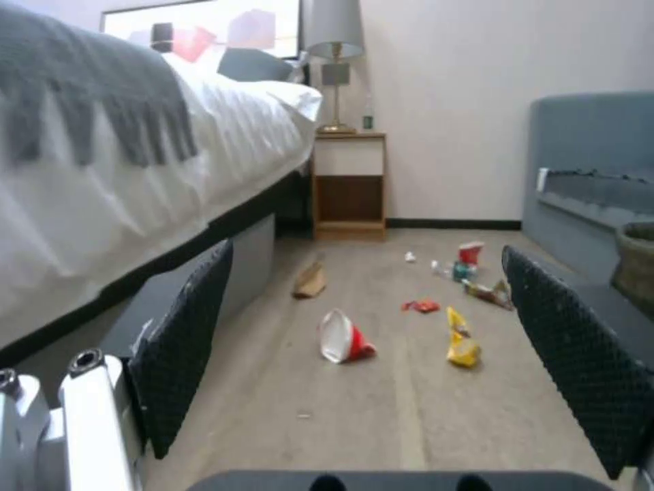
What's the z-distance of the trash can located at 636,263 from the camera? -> approximately 0.588 m
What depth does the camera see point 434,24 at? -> approximately 1.818 m
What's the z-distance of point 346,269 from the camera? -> approximately 1.386 m
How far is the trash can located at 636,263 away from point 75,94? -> approximately 0.910 m
